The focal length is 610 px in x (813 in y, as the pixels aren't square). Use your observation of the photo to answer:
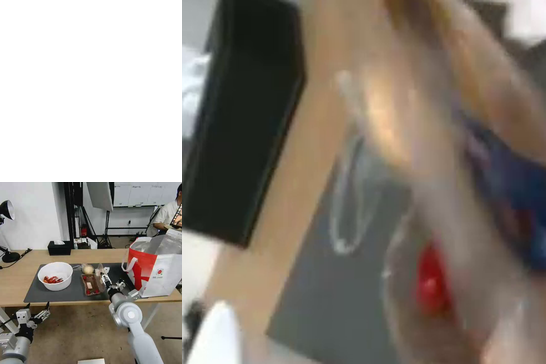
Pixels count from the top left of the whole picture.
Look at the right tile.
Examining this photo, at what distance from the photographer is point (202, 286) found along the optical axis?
968 millimetres

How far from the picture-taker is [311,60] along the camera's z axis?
65.9 cm

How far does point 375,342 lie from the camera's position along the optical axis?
39.1 centimetres

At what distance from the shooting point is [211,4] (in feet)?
2.84

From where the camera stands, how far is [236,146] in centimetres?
69.3

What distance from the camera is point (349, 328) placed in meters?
0.43

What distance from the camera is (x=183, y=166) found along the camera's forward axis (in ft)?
2.33

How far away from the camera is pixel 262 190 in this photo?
0.72 m
